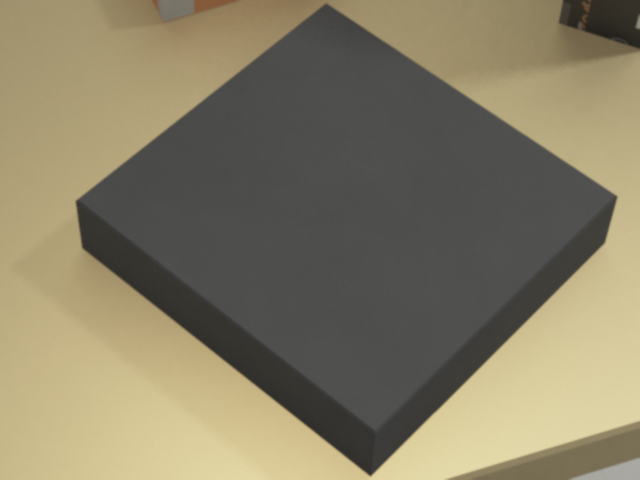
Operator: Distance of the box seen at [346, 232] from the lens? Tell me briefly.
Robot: The depth is 666 mm.
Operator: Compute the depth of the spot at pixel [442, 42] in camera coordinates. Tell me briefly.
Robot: Maybe 772 mm.
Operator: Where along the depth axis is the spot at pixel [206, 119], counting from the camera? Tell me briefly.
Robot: I'd say 698 mm.
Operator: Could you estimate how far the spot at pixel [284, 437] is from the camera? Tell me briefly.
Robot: That's 649 mm.
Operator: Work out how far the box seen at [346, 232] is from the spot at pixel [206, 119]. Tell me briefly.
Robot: Roughly 80 mm.
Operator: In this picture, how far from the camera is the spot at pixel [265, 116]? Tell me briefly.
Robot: Approximately 700 mm.
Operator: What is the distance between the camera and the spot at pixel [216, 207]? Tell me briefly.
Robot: That's 672 mm.
